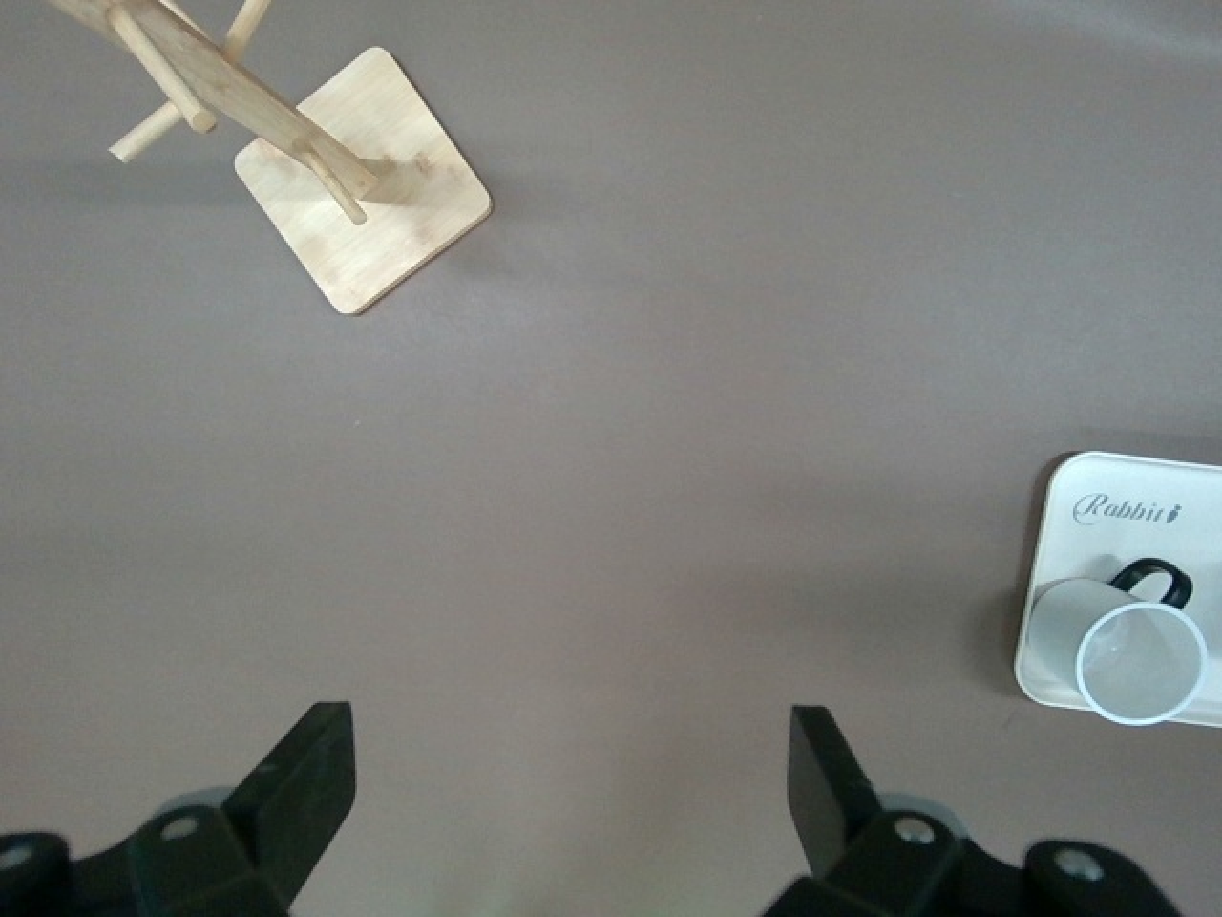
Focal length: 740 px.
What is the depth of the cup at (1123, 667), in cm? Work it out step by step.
True size ≈ 11.0 cm
Endpoints: (1100, 582), (1140, 725)
Apparent size = √((1140 − 1100)² + (725 − 582)²) = 148 px
Depth = focal length × true size / apparent size = 740 × 11.0 / 148 = 55.0 cm
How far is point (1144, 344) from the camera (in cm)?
60.6
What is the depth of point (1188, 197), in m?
0.592
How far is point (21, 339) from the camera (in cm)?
64.7
